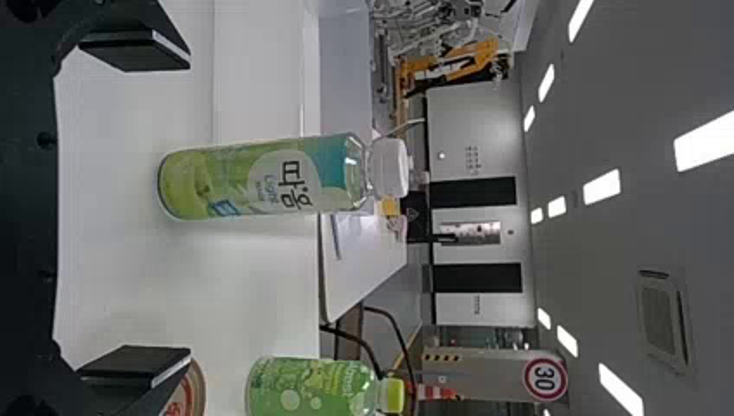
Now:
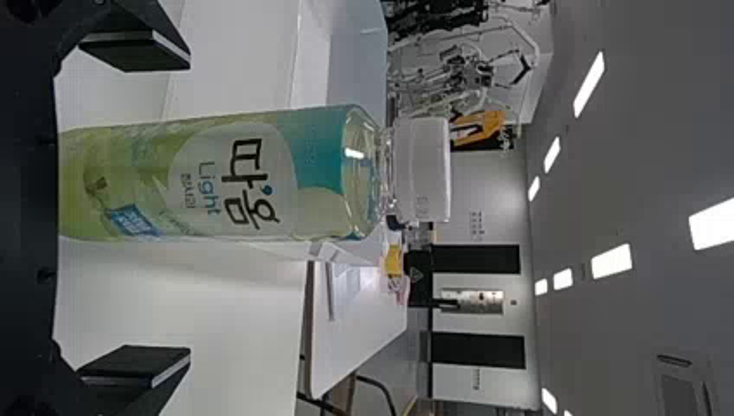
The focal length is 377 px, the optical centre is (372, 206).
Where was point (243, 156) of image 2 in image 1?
[289, 171]
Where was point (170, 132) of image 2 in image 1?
[242, 156]
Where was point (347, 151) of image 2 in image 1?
[347, 161]
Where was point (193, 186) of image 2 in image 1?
[262, 188]
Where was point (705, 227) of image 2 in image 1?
[688, 149]
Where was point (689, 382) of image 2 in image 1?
[666, 291]
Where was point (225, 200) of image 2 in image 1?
[281, 195]
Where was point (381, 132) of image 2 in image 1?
[366, 147]
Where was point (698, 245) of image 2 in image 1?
[681, 167]
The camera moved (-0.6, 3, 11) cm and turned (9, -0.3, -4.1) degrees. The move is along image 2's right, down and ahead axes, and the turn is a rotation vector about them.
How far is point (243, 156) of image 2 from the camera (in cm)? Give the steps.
In image 1: (289, 171)
Lens distortion: small
Corrected for the turn = (289, 171) rotated by (-9, 0.3, 4.1) degrees = (292, 225)
Parallax in y = 225 − 156 = 69 px
Pixels from centre = 225 − 206 = 19 px
Depth = (focal length × move down − pixels from centre × move ahead) ÷ parallax = (377 × 3 − 19 × 11) ÷ 69 = (1131 − 209) ÷ 69 = 922 ÷ 69 = 13.4 cm
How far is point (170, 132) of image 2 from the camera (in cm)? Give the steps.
In image 1: (242, 156)
Lens distortion: small
Corrected for the turn = (242, 156) rotated by (-9, 0.3, 4.1) degrees = (247, 207)
Parallax in x = 247 − 170 = 77 px
Pixels from centre = 247 − 372 = -125 px
Depth = (focal length × move right − pixels from centre × move ahead) ÷ parallax = (377 × (-0.6) − (-125) × 11) ÷ 77 = (-226.2 − (-1375)) ÷ 77 = 1148.8 ÷ 77 = 14.9 cm
